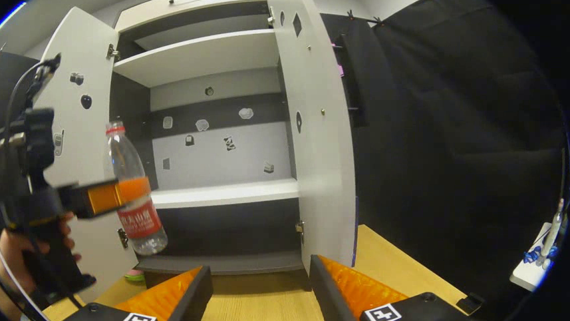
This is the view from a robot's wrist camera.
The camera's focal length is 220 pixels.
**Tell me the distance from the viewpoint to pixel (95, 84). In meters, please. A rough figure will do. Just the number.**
0.35

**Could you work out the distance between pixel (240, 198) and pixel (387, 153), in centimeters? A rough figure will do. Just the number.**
89

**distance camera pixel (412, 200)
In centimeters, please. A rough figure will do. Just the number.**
105

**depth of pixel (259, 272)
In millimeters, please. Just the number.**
527

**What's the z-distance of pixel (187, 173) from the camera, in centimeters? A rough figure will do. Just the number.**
75

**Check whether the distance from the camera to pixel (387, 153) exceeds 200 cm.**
No.

